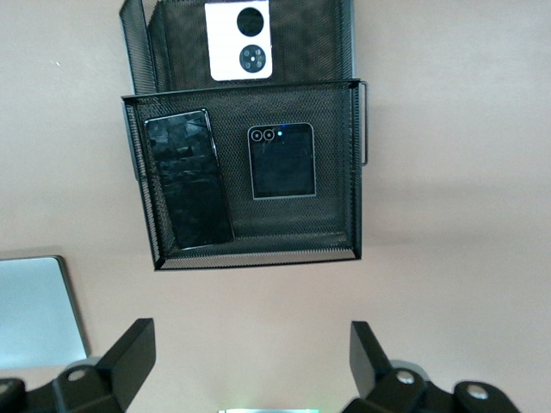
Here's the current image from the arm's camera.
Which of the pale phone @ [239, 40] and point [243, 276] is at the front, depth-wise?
the pale phone @ [239, 40]

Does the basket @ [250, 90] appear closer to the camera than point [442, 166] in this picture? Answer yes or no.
yes

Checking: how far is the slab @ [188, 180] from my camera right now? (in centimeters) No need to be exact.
38 cm

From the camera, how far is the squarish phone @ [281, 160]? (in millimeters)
373 mm

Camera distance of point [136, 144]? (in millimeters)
370 mm

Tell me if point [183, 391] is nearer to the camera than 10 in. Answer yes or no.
no

